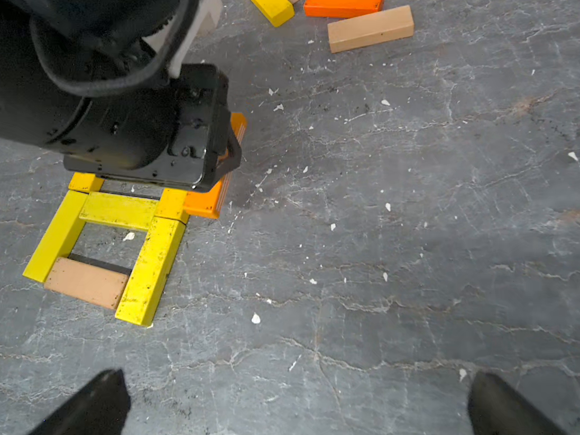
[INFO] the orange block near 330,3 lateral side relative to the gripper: right
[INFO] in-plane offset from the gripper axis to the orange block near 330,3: 2.8 centimetres right and 8.0 centimetres up
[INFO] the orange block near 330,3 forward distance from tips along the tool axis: 39.7 centimetres
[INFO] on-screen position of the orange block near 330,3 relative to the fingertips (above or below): above
